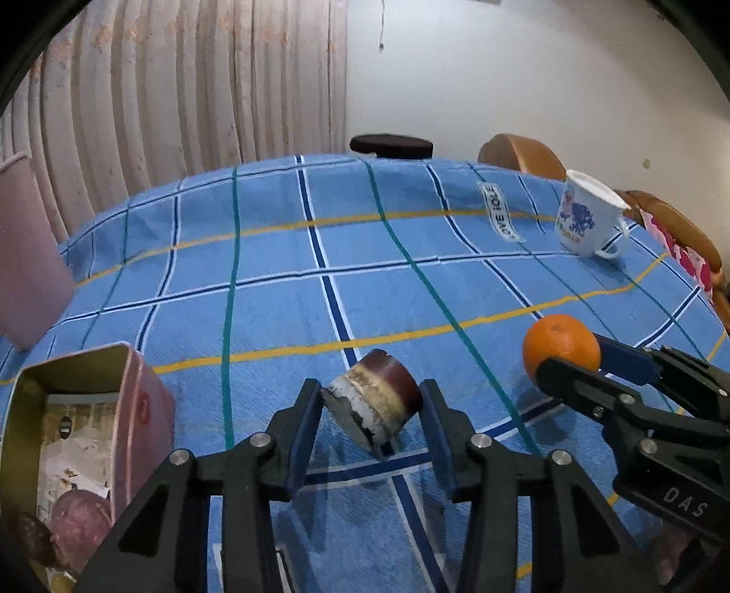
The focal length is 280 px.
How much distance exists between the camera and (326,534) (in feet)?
0.31

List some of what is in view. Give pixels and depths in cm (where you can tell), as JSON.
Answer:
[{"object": "purplish fruit", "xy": [80, 513]}, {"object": "pink tin box", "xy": [137, 402], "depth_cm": 9.5}, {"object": "small layered cake cylinder", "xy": [374, 404], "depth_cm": 9.9}]

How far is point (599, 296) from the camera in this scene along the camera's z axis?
225 mm

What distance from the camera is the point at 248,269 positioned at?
0.753 feet

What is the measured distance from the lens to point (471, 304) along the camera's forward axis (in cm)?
20.7

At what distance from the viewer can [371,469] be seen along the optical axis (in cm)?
12.0

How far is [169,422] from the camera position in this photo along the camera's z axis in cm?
12.2

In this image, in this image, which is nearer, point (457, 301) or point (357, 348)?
point (357, 348)

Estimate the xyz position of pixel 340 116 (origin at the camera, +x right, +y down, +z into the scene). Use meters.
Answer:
(-0.227, -1.635, 1.893)

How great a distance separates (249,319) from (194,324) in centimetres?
4.6

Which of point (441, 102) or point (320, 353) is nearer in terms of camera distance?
point (320, 353)

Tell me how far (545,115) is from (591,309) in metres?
2.46

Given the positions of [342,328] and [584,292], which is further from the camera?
[584,292]

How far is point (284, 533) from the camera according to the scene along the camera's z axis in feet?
0.30

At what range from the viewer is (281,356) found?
6.51 inches

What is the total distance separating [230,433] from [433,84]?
258.1 centimetres

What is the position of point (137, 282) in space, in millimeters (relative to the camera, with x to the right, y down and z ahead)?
(-236, -33, 215)

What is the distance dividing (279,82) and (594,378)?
6.014 feet
